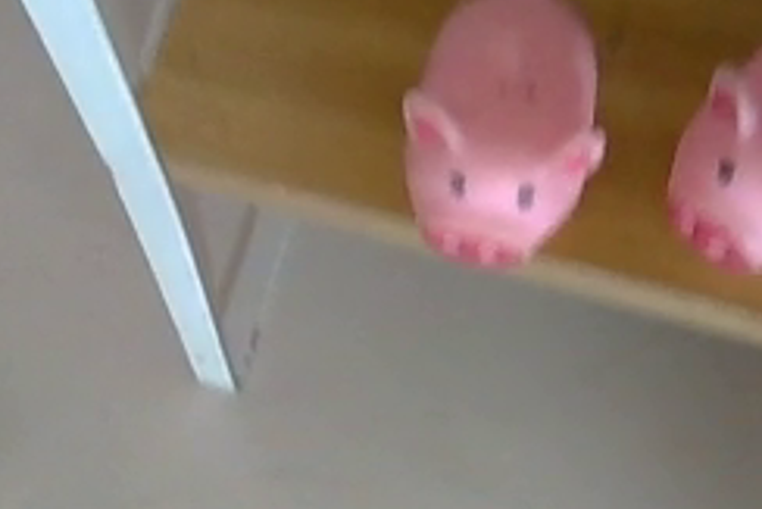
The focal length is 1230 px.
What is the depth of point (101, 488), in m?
0.37
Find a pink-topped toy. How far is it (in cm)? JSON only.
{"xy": [507, 148], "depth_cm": 20.0}
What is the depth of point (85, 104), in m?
0.21
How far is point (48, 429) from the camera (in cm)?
38.1
